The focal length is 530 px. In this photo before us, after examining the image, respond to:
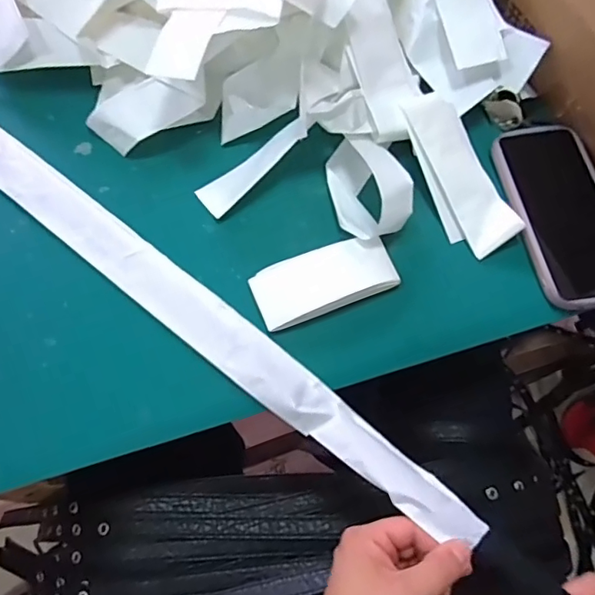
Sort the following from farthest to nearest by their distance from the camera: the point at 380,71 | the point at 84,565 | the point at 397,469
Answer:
the point at 380,71 > the point at 84,565 > the point at 397,469

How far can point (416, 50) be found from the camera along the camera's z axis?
50.0cm

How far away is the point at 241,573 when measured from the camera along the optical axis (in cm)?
41.2

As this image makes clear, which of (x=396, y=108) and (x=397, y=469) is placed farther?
(x=396, y=108)

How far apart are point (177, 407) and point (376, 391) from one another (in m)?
0.239

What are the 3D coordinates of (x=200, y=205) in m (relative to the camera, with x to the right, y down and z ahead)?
(-0.086, -0.080, 0.457)

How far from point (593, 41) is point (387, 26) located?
0.546 feet

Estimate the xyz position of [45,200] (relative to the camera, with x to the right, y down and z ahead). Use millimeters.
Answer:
(-218, -84, 442)

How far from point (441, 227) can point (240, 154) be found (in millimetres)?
189

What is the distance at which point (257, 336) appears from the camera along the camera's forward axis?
0.412 meters

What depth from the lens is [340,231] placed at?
17.78 inches

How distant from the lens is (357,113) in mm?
462

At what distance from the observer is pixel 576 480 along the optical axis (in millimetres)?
1123

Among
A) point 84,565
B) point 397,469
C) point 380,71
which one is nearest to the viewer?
point 397,469

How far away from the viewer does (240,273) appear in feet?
1.428

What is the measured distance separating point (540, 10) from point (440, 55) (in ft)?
0.281

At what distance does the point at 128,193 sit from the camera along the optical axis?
0.458 meters

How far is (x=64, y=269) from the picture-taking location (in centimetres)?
42.0

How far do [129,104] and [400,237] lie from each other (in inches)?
10.32

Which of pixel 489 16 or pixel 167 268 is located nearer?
pixel 167 268

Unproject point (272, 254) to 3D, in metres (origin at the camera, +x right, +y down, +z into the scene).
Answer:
(-0.023, -0.036, 0.445)

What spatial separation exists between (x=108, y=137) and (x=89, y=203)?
67mm
